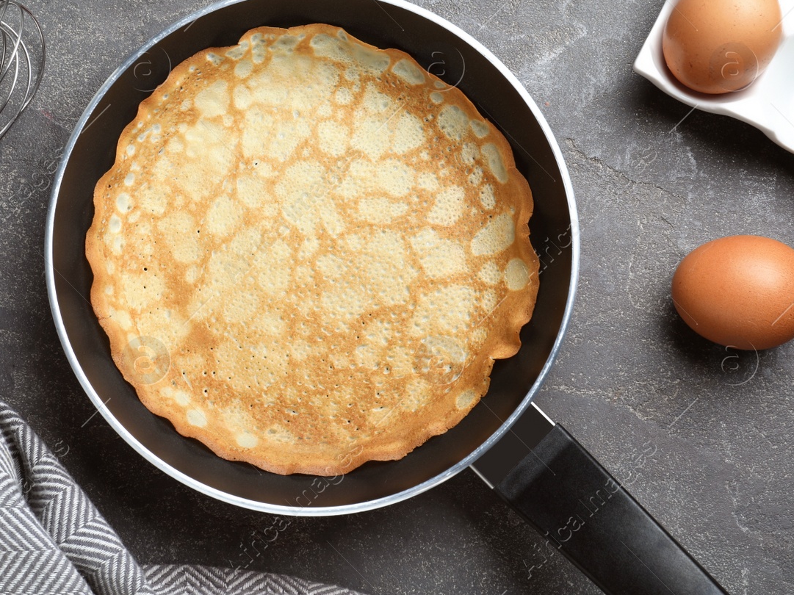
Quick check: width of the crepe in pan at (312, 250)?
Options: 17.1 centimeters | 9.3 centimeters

17.1 centimeters

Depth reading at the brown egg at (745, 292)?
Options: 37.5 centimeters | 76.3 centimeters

37.5 centimeters

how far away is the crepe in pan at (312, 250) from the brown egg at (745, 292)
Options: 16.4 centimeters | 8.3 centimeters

16.4 centimeters

